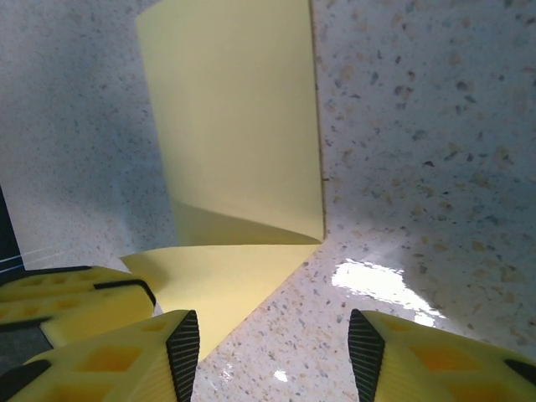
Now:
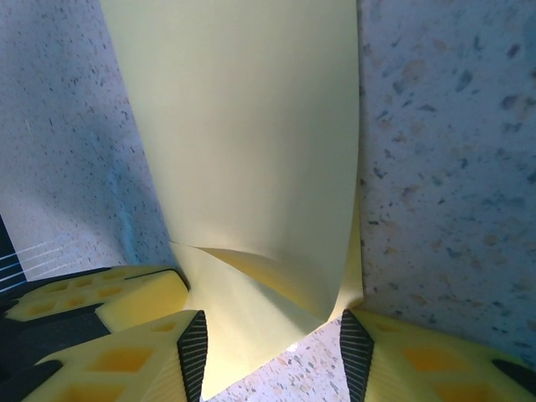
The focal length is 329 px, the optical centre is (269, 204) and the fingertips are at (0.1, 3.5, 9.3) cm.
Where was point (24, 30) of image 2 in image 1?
[62, 46]
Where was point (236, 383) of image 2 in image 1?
[224, 341]
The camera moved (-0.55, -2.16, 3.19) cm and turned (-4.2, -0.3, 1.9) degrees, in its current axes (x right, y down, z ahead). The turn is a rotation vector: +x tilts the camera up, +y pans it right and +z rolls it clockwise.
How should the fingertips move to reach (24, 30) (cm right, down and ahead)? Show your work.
Match in image 1: (62, 46)
Lens distortion: small
With the camera's turn undone = (62, 46) rotated by (4.2, 0.3, -1.9) degrees = (51, 23)
Disparity in x = 51 − 24 = 27 px
Pixels from centre = 51 − 269 = -218 px
Depth = (focal length × move right − pixels from centre × move ahead) / disparity = (329 × (-0.55) − (-218) × 3.19) / 27 = (-180.95 − (-695.42)) / 27 = 514.47 / 27 = 19.1 cm
Right of the camera ≈ -14.4 cm
Down from the camera ≈ -10.3 cm
Offset = (right, down, depth) − fingertips = (-14.4, -10.3, 19.1) − (0.1, 3.5, 9.3) = (-14.5, -13.8, 9.8) cm
Between the fingers? no
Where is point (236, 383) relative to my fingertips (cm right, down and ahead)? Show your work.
Match in image 1: (224, 341)
Lens distortion: small
With the camera's turn undone = (224, 341) rotated by (4.2, 0.3, -1.9) degrees = (231, 315)
Disparity in y = 315 − 383 = -68 px
Pixels from centre = 315 − 204 = 111 px
Depth = (focal length × move down − pixels from centre × move ahead) / disparity = (329 × (-2.16) − 111 × 3.19) / (-68) = (-710.64 − 354.09) / (-68) = -1064.73 / (-68) = 15.7 cm
Right of the camera = (x − centre x) × depth / focal length = (236 − 269) × 15.7 / 329 = -1.6 cm
Down from the camera = (y − centre y) × depth / focal length = (383 − 204) × 15.7 / 329 = 8.5 cm
Offset = (right, down, depth) − fingertips = (-1.6, 8.5, 15.7) − (0.1, 3.5, 9.3) = (-1.7, 5.0, 6.4) cm
Between the fingers? no
